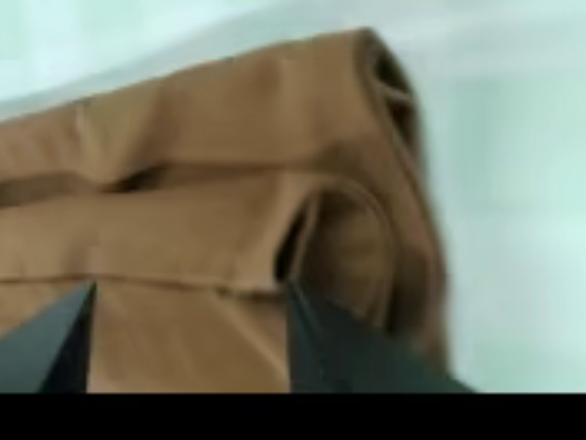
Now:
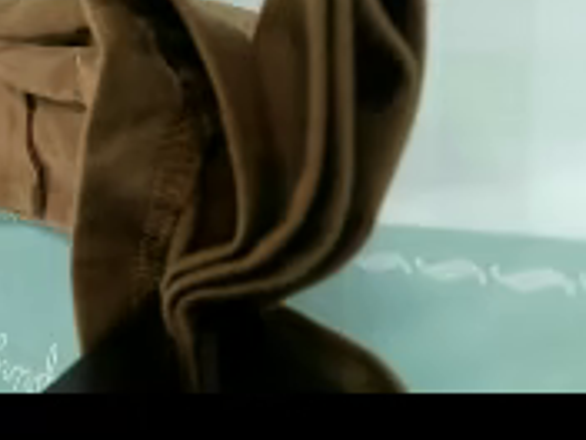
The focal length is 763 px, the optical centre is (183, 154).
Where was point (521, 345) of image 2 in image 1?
out of view
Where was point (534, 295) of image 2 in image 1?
out of view
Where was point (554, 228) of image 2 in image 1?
out of view
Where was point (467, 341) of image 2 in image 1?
out of view
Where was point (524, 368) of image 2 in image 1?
out of view
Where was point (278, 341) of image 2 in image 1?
on the gripper
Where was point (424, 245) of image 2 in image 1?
out of view
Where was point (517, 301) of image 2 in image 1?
out of view
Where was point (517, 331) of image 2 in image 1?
out of view
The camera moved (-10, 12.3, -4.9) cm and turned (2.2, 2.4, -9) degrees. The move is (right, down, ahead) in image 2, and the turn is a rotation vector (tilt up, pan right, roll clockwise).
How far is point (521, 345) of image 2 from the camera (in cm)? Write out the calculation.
In image 1: out of view, so can't triangulate
Depth by eye ≈ 32.2 cm
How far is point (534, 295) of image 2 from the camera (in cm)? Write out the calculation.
In image 1: out of view, so can't triangulate
Depth by eye ≈ 31.6 cm
